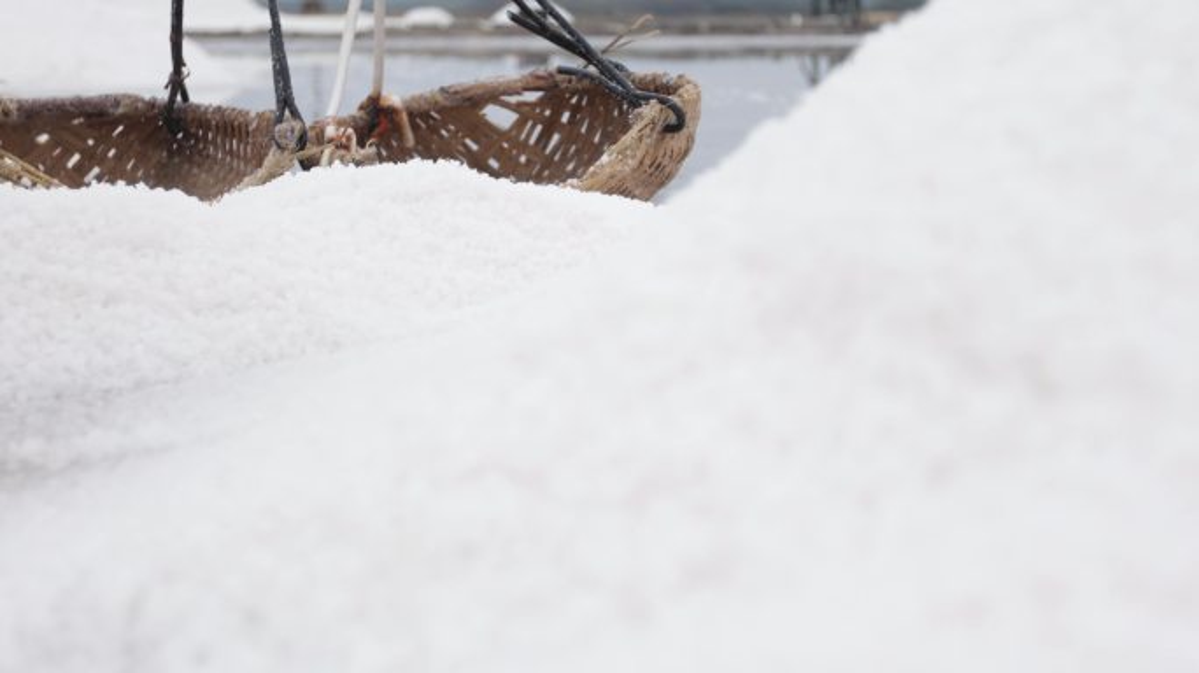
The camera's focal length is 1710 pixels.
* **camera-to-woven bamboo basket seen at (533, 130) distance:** 215 centimetres
